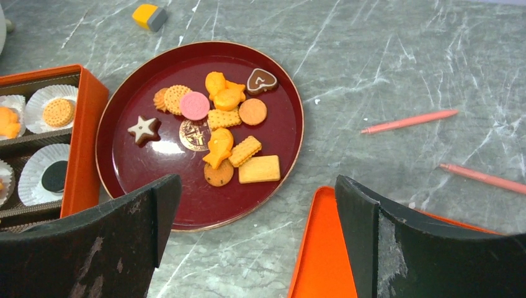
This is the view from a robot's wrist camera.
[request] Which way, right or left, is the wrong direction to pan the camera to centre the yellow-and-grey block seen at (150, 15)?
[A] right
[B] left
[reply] A
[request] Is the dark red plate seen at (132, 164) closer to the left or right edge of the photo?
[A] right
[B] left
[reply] B
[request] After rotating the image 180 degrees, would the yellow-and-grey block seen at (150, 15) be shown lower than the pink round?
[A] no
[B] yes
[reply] B
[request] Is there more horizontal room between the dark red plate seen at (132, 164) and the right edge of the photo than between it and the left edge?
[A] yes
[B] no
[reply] A
